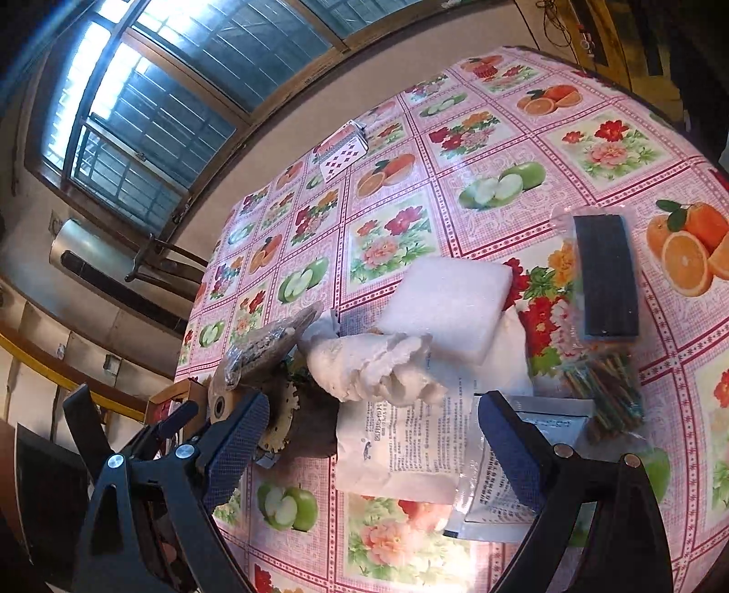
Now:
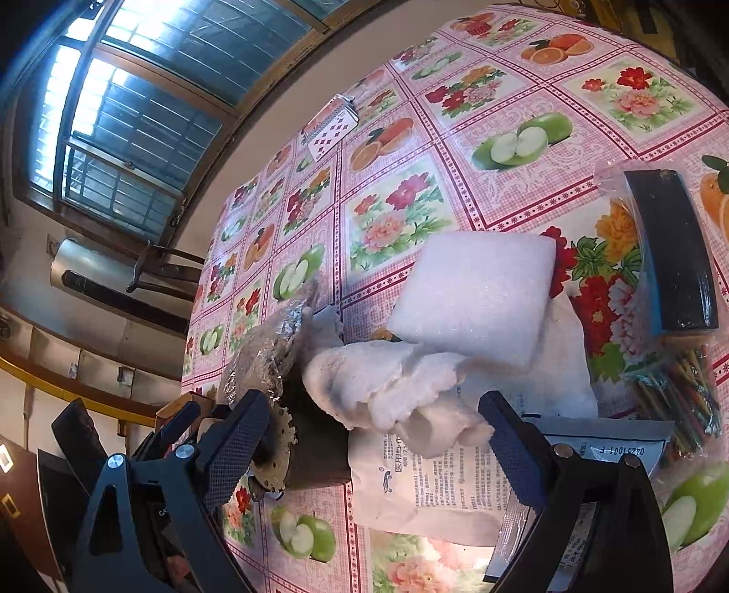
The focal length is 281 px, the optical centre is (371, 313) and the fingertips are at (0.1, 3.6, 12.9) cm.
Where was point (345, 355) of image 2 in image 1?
[343, 342]
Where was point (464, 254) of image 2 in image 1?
[440, 275]
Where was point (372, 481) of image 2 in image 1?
[354, 450]
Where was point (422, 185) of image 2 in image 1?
[415, 217]
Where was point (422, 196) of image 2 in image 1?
[415, 226]
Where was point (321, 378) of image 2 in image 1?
[323, 359]
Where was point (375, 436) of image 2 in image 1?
[360, 413]
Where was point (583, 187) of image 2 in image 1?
[544, 227]
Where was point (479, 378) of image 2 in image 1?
[444, 367]
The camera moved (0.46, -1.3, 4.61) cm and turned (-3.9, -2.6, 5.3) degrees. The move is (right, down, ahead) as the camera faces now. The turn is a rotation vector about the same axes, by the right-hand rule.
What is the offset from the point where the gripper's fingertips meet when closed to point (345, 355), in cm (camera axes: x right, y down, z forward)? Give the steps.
Match in image 1: (343, 342)
Lens distortion: small
With the camera's turn undone = (343, 342) rotated by (3.9, 2.6, -5.3) degrees = (358, 325)
Shift in y = 325 − 355 = -30 px
Pixels from centre = 325 − 313 = 12 px
Depth = (focal length × move down − pixels from centre × move ahead) / shift = (281 × (-1.3) − 12 × 4.61) / (-30) = (-365.3 − 55.32) / (-30) = -420.62 / (-30) = 14.0 cm
Right of the camera = (x − centre x) × depth / focal length = (345 − 371) × 14.0 / 281 = -1.3 cm
Down from the camera = (y − centre y) × depth / focal length = (355 − 313) × 14.0 / 281 = 2.1 cm
Offset = (right, down, depth) − fingertips = (-1.3, 2.1, 14.0) − (0.1, 3.6, 12.9) = (-1.4, -1.5, 1.1) cm
Is that point where the fingertips would close? maybe
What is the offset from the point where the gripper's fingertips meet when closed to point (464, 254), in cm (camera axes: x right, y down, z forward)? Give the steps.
Match in image 1: (440, 275)
Lens distortion: too large to triangulate
Estimated depth ≈ 14.5 cm
Right of the camera ≈ 5.1 cm
Down from the camera ≈ -3.2 cm
Offset = (right, down, depth) − fingertips = (5.1, -3.2, 14.5) − (0.1, 3.6, 12.9) = (5.0, -6.8, 1.6) cm
Is that point where the fingertips would close? no
